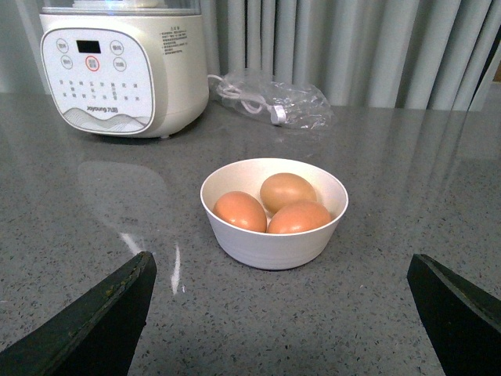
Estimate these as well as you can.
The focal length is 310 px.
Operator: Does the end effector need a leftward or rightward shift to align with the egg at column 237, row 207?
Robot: Left
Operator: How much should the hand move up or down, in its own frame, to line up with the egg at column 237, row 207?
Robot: Down 6.2 cm
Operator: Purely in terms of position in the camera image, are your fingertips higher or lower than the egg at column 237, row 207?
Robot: Lower
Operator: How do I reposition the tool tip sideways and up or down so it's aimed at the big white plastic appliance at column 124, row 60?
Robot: Left 16.2 cm; up 2.0 cm
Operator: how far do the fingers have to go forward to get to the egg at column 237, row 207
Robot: About 12.7 cm
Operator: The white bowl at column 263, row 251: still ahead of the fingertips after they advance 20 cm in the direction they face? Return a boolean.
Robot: False
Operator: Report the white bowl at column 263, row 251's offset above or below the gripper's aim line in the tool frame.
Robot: Down 7.5 cm
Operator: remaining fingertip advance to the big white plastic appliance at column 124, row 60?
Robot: About 32.4 cm
